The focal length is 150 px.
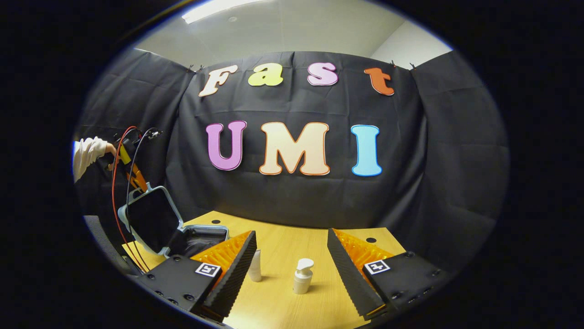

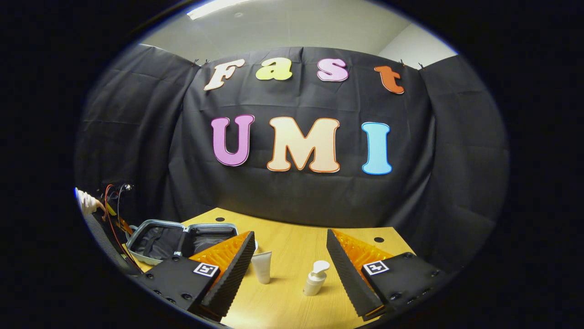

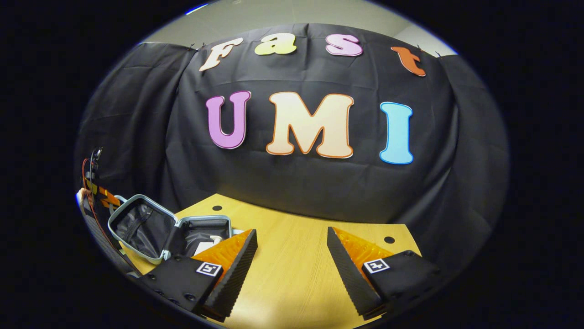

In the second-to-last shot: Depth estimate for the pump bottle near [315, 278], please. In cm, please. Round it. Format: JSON {"result_cm": 24}
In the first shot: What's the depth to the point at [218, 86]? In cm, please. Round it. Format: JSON {"result_cm": 85}
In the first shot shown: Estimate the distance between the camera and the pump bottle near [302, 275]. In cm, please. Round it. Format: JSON {"result_cm": 27}
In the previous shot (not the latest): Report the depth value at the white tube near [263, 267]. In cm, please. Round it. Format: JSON {"result_cm": 30}
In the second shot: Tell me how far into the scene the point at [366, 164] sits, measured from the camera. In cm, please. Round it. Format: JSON {"result_cm": 68}
